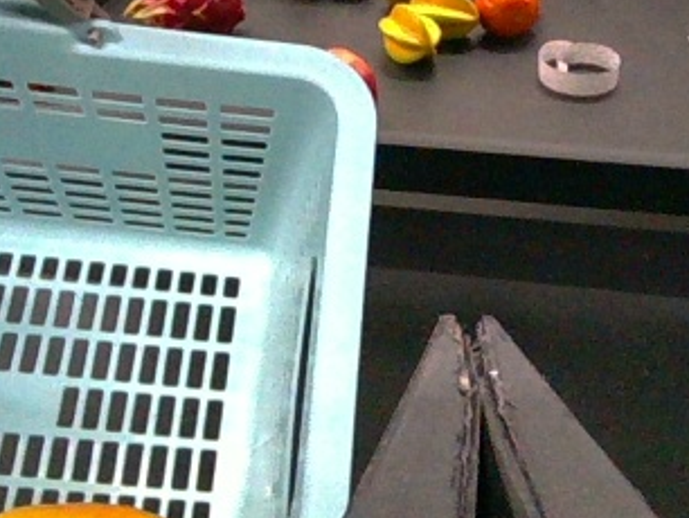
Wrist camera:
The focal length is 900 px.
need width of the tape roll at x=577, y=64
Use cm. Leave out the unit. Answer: 10.0
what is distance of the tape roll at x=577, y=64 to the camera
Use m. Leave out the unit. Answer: 1.104
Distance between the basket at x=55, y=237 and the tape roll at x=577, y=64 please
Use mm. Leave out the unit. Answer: 728
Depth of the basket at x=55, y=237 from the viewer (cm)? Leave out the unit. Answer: 54.9
